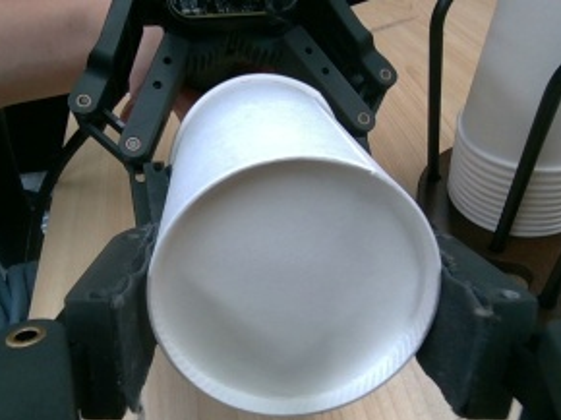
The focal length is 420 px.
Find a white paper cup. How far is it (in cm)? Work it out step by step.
Pixel: (295, 266)
Endpoints: (160, 223), (438, 277)
Size in pixels = √((438 − 160)² + (277 − 223)²) = 283 px
Physical size ≈ 5.3 cm
Distance = focal length × physical size / size in pixels = 420 × 5.3 / 283 = 7.9 cm
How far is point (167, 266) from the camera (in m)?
0.077
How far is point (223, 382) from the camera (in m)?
0.084
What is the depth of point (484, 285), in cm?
7.3
